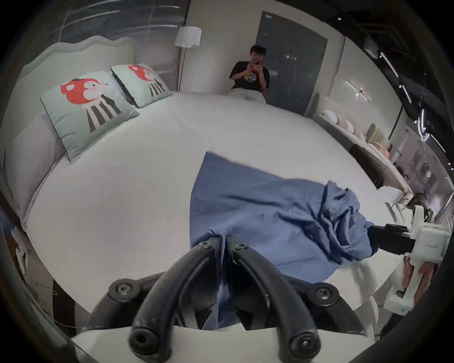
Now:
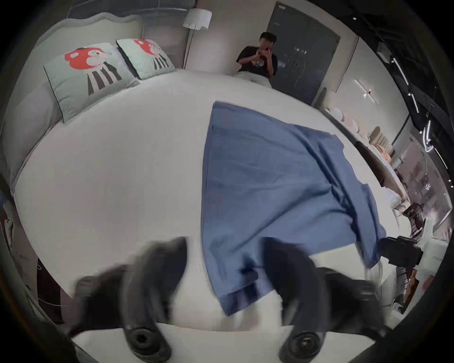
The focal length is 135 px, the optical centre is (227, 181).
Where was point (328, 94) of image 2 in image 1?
[321, 99]
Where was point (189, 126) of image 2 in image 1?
[193, 172]
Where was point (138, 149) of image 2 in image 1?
[151, 201]
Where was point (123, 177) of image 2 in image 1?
[144, 230]
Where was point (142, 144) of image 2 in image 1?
[154, 195]
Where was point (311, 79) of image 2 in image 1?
[303, 86]
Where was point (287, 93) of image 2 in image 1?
[281, 103]
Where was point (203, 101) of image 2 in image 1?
[202, 136]
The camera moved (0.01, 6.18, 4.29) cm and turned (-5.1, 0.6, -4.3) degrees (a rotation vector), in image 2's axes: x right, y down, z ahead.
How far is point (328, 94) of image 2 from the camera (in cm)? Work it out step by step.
Same point in image 1: (321, 99)
Lens distortion: too large to triangulate
Estimated depth ≈ 188.6 cm
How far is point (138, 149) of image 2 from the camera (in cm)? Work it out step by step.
Same point in image 1: (151, 201)
Lens distortion: too large to triangulate
Estimated depth ≈ 19.5 cm
